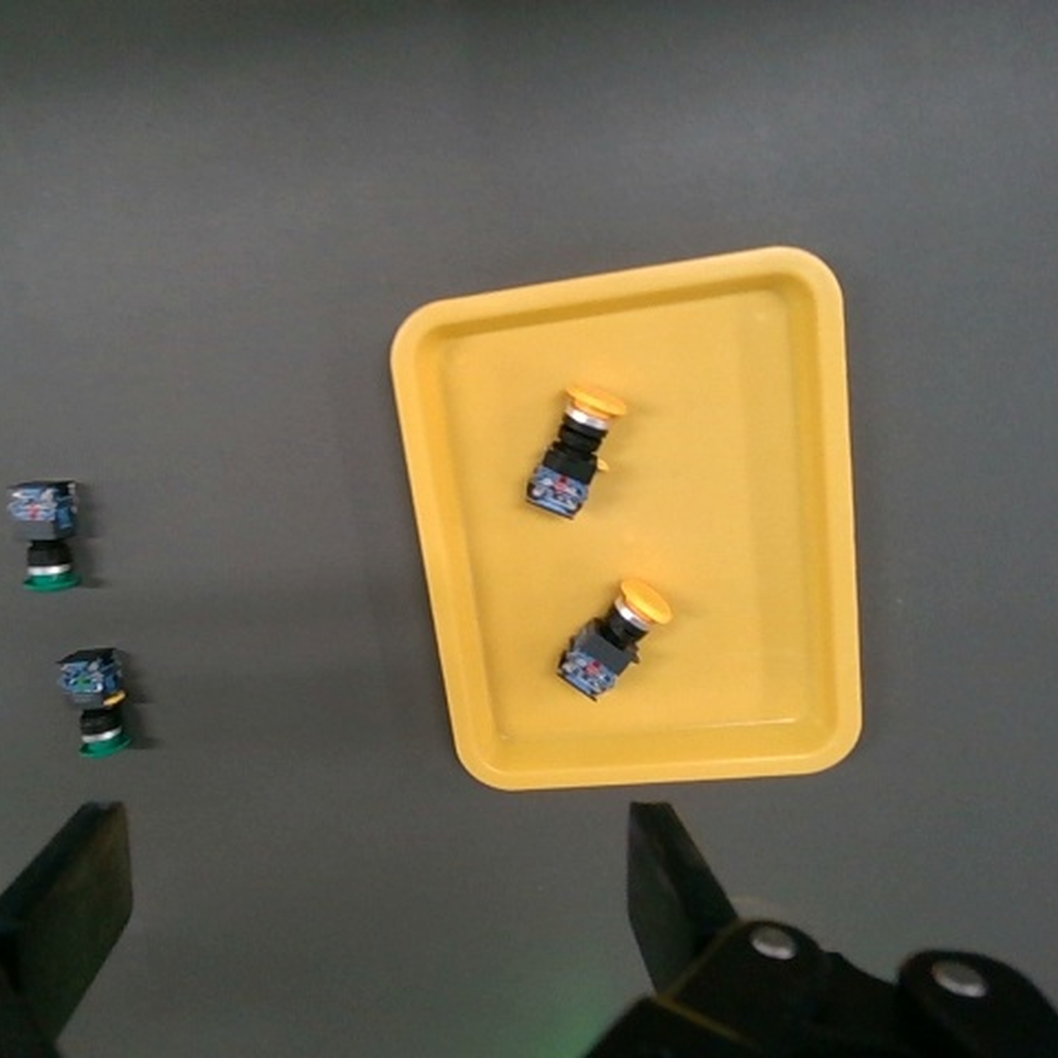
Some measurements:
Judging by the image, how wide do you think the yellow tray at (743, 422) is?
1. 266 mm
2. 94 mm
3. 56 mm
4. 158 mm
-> 1. 266 mm
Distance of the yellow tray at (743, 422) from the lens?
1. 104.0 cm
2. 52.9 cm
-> 2. 52.9 cm
